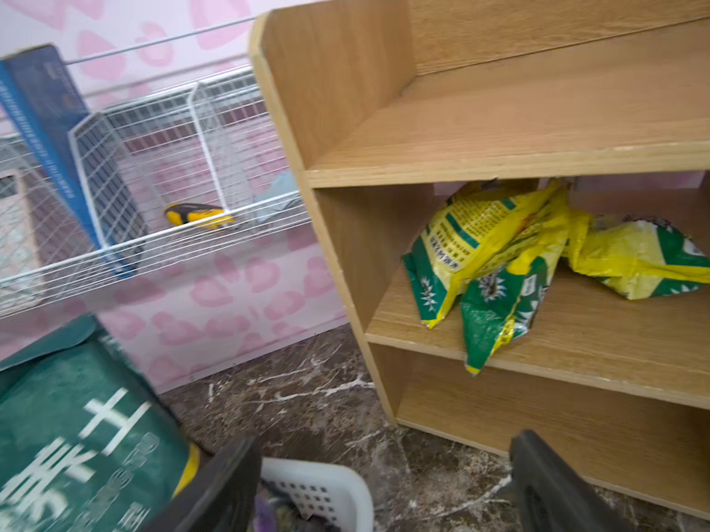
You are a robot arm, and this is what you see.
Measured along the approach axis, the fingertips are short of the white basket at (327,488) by 105 mm.
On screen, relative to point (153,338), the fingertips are lower.
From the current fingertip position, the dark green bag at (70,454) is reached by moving 185 mm to the left, 82 mm down and 55 mm forward.
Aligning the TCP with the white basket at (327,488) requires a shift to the left.
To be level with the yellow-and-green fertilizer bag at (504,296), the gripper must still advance 115 mm.
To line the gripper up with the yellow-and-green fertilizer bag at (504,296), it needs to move 81 mm to the right.
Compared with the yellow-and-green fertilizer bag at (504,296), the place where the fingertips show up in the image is lower.
